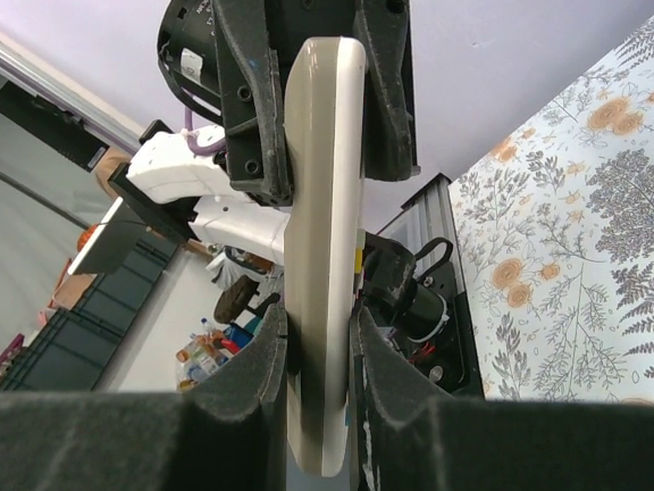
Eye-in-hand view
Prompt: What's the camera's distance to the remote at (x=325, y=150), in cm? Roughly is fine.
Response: Approx. 11 centimeters.

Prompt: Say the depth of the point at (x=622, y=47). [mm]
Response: Approx. 562 millimeters.

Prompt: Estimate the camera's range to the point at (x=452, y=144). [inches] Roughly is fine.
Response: Approx. 28 inches.

